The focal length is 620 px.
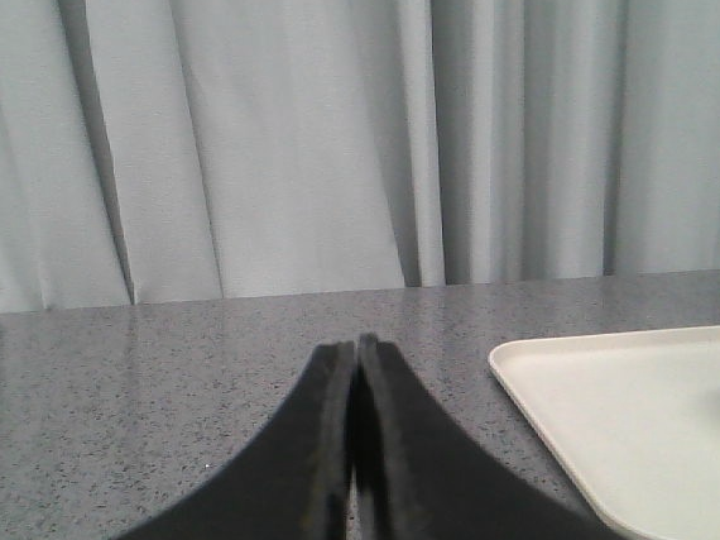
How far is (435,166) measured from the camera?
0.640 metres

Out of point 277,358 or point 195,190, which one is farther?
point 195,190

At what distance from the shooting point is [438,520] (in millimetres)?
63

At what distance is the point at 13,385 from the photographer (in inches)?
17.93

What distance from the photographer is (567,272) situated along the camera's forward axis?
2.224 feet

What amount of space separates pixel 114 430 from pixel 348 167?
0.339 meters

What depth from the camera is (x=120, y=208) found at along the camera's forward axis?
601mm

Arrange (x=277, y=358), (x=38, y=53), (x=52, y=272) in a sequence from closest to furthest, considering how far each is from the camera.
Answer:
(x=277, y=358) → (x=38, y=53) → (x=52, y=272)

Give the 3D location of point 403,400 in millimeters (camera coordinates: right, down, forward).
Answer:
(7, 20, 95)

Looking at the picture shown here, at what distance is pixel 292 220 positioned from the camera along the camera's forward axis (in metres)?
0.633

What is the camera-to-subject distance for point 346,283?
653mm

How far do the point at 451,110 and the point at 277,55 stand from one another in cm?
19.1

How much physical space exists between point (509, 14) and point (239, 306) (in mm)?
398

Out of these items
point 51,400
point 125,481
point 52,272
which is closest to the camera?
point 125,481

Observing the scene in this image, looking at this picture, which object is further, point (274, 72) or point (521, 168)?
point (521, 168)

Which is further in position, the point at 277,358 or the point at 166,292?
the point at 166,292

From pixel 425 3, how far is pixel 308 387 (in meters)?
0.567

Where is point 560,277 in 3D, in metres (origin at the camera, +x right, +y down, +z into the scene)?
(0.219, 0.008, 0.682)

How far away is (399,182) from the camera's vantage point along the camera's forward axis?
64.9 cm

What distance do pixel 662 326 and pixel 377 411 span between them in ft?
1.591

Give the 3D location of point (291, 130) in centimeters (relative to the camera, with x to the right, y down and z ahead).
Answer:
(-6.8, -13.8, 60.8)

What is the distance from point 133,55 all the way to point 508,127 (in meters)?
0.377

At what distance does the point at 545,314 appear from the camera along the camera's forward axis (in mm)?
556
